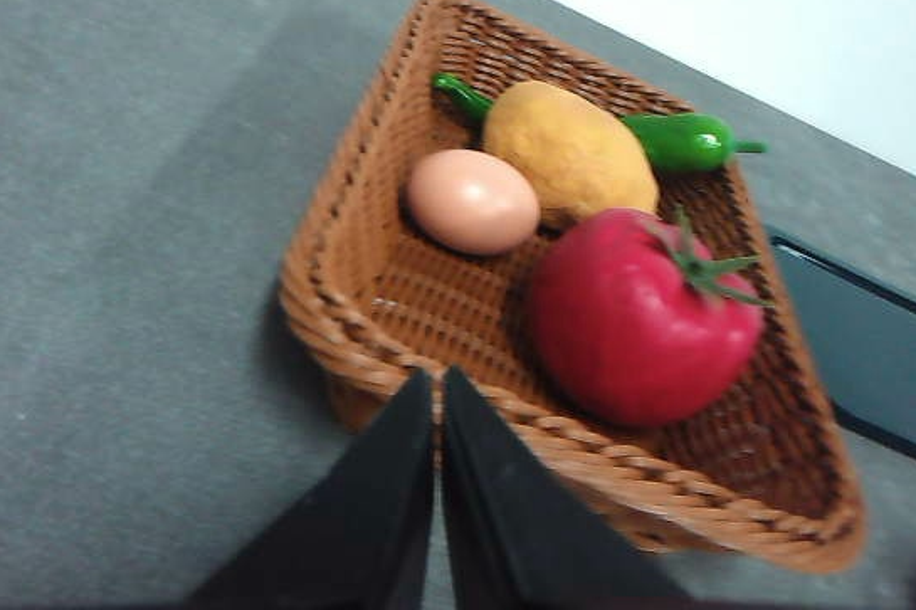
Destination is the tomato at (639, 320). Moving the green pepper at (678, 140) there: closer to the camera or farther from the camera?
Closer.

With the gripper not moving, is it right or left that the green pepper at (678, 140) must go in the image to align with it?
Left.

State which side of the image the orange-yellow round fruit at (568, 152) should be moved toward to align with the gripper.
Left.

